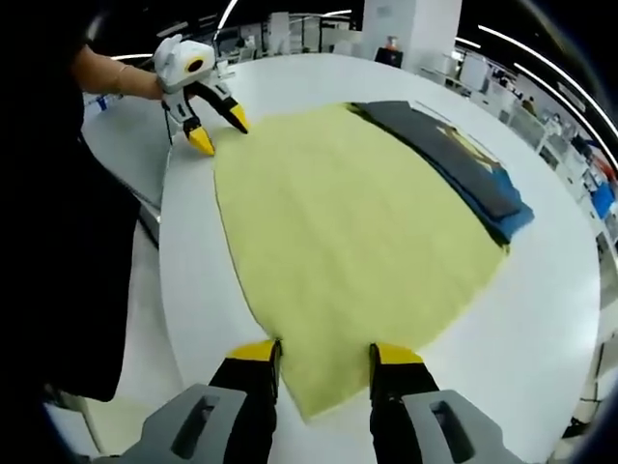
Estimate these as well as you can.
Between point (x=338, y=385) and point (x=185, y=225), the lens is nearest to point (x=338, y=385).
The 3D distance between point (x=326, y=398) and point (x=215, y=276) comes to 11.1 centimetres.
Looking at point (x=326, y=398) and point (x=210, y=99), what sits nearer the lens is point (x=326, y=398).
